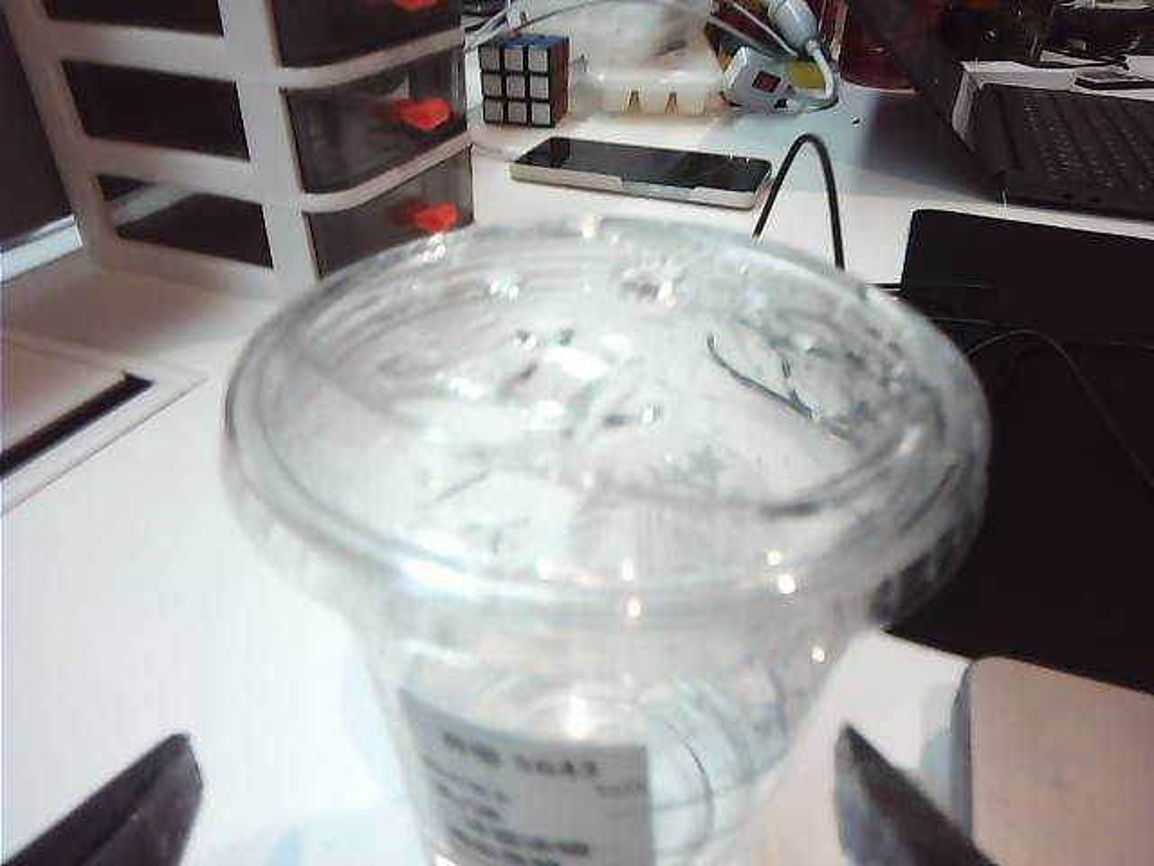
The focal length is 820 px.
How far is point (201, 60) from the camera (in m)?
0.327
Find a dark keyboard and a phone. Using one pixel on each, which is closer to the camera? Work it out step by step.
Dark keyboard: pixel (1088, 139), depth ≈ 59.5 cm
Phone: pixel (682, 175), depth ≈ 52.3 cm
Depths: 52.3 < 59.5
Closer to the camera: phone
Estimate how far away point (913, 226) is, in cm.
47.0
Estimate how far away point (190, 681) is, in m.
0.208
